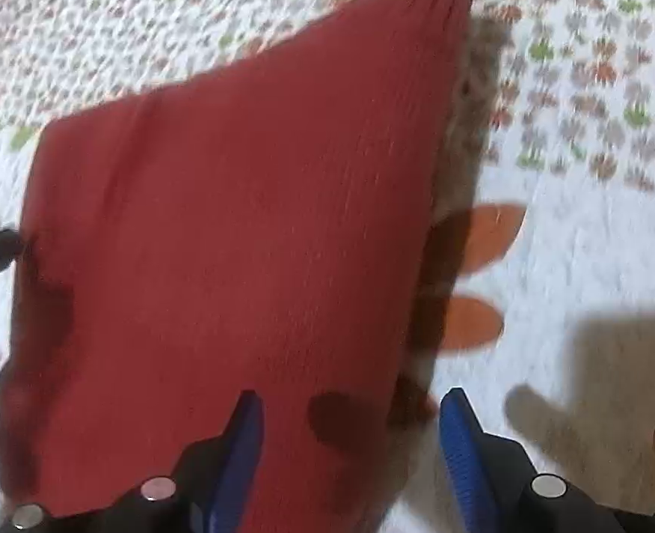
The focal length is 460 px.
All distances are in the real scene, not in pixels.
Measured point to point, point 560,239 and point 527,375 are 2.3 in apart.
The distance from the camera to point 527,375 is 6.5 in.
The range from the camera to point 208,96 is 8.0 in.
